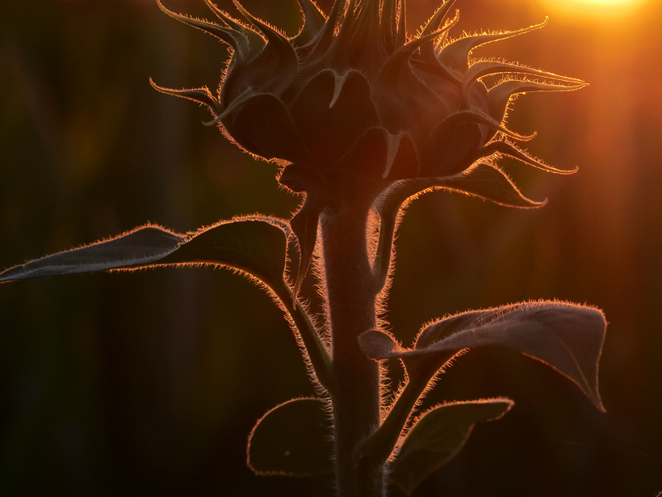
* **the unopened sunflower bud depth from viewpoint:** 0.307 m
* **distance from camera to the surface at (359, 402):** 0.312 m
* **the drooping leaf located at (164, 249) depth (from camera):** 0.323 m
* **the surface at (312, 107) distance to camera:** 0.307 m
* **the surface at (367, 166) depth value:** 0.308 m
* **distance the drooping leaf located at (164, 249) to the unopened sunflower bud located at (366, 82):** 0.063 m
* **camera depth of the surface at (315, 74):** 0.311 m
